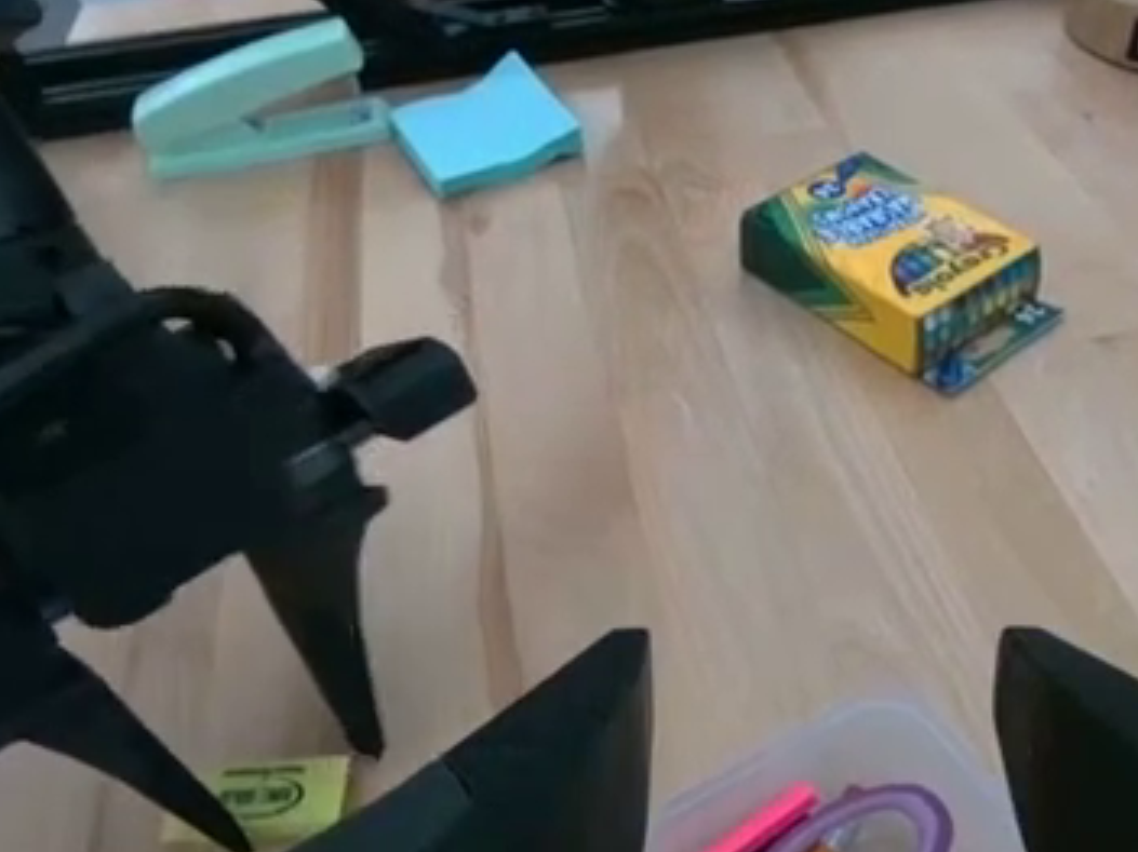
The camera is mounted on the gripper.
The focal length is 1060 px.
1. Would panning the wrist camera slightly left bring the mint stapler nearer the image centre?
yes
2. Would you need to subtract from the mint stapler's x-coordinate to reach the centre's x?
no
